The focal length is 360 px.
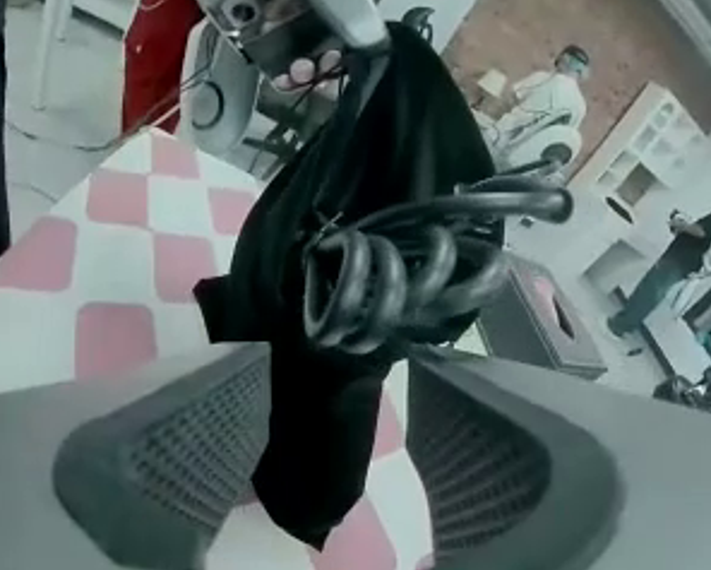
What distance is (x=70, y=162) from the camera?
1238mm

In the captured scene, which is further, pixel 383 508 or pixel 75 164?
pixel 75 164

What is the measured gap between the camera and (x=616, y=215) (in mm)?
2897

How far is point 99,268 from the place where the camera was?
11.58 inches

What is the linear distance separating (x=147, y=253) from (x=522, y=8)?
3.309 metres

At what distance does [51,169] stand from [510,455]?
1.740 meters

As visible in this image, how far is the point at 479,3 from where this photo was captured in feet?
7.407

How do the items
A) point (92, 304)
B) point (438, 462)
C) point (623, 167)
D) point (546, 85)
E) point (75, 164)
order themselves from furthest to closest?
point (623, 167)
point (546, 85)
point (75, 164)
point (92, 304)
point (438, 462)

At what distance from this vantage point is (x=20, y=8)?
1.452m

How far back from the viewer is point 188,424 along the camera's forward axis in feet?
0.277

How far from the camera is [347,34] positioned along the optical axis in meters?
0.178

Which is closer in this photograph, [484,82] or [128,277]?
[128,277]

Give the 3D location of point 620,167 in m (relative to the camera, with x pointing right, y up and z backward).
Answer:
(2.604, 0.973, -2.996)

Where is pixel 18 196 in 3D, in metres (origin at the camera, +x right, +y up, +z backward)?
(-1.264, 0.241, -1.032)

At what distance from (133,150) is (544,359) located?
575mm

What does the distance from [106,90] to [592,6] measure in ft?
12.381

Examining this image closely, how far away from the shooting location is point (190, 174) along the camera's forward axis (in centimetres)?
43.4
